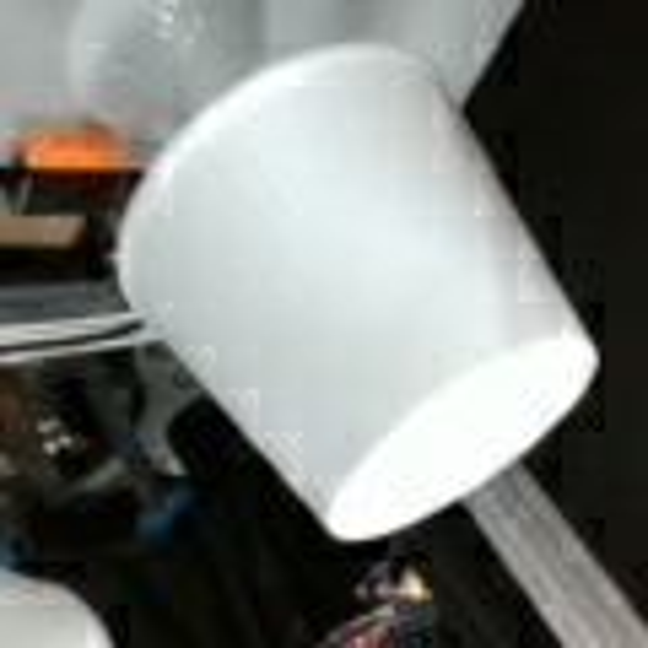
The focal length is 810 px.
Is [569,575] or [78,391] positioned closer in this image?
[569,575]

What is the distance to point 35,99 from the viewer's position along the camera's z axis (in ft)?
1.476

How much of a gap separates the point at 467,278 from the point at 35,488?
0.900 meters

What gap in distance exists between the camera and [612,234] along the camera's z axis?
28.82 inches

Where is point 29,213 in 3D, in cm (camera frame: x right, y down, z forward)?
(-18.1, -7.7, 46.6)

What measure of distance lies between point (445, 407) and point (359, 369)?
1.57 inches

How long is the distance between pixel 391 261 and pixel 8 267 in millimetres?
454

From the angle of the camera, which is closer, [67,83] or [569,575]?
[67,83]

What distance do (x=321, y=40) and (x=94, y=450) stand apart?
2.387 feet

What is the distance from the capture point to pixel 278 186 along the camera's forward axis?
0.310 m

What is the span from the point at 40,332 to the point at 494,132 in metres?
0.396

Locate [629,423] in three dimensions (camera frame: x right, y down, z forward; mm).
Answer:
(248, 66, 732)

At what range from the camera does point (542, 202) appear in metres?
0.750

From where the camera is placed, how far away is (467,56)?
23.66 inches

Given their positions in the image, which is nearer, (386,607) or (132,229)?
(132,229)

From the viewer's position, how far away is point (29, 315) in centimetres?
63.0

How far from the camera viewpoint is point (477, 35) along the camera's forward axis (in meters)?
0.595

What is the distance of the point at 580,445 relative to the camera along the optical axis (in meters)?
0.764

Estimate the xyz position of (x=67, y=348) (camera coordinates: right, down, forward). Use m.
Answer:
(-0.231, -0.001, 0.671)

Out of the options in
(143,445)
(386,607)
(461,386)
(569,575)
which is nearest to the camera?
(461,386)

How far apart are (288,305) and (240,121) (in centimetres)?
7.2

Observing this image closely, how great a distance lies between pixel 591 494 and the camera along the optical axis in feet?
2.497

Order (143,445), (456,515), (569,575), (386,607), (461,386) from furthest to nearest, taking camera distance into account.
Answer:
(386,607) > (143,445) > (456,515) > (569,575) > (461,386)
